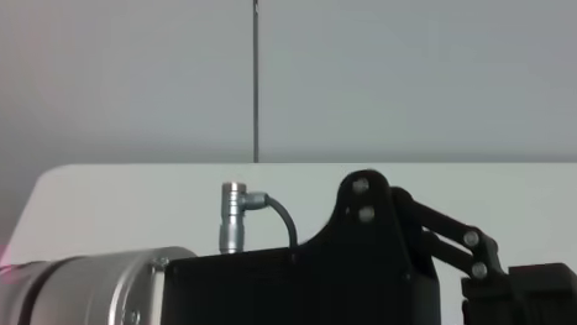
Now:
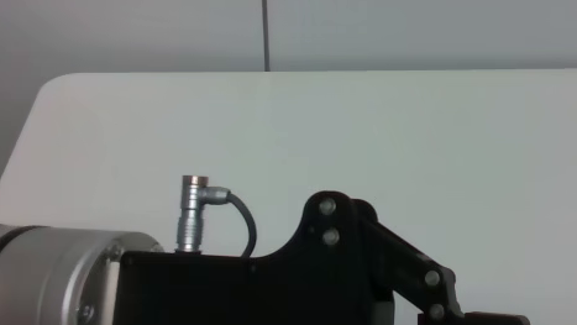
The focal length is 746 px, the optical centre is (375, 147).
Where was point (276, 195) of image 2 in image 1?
hidden
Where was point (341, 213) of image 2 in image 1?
moved
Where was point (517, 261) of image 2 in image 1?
out of view
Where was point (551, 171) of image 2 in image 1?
[526, 254]
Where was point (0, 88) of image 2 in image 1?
out of view
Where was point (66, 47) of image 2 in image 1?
[64, 139]
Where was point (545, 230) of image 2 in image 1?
hidden
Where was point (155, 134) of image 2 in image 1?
[149, 219]
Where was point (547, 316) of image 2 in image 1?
out of view
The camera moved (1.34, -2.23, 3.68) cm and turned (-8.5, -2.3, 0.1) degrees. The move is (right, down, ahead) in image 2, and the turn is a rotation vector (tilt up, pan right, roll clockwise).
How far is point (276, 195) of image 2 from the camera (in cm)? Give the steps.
Same point in image 1: hidden, so can't triangulate
Depth by eye ≈ 55.0 cm
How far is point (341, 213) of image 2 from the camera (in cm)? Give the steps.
Same point in image 1: it moved, so can't triangulate
Depth by eye ≈ 22.6 cm
